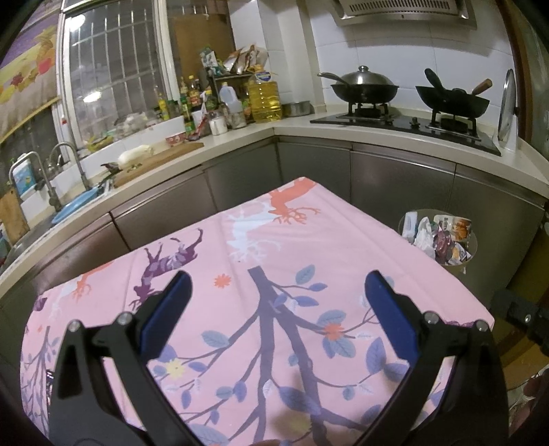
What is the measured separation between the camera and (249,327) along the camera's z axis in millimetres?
270

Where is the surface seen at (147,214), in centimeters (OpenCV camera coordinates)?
(-44.5, -1.1, 62.4)

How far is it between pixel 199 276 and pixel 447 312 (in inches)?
16.80

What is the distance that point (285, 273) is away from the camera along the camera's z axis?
1.126 ft

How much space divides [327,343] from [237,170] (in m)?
0.744

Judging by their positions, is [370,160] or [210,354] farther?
[370,160]

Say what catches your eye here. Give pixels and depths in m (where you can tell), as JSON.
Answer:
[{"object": "round beige trash bin", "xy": [472, 250]}, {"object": "lidded wok", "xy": [362, 84], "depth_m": 0.640}, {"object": "pink floral tablecloth", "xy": [261, 247], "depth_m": 0.408}, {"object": "black wok", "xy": [453, 98]}, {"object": "oil jug", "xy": [264, 98], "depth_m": 1.007}, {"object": "faucet", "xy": [80, 168]}]

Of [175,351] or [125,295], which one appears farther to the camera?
[125,295]

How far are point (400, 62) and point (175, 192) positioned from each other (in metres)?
1.217

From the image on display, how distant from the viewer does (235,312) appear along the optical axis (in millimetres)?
294

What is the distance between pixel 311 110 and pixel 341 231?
1.002 meters

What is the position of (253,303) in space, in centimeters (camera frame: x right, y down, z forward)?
(-3.7, 13.0, 30.3)

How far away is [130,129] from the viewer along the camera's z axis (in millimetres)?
860

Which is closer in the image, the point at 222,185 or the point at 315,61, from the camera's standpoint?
the point at 222,185

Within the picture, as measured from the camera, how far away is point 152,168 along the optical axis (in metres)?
0.652

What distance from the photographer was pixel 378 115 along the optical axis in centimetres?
74.7

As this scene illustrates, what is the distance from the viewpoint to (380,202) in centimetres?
69.6

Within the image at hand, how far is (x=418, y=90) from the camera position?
54.6cm
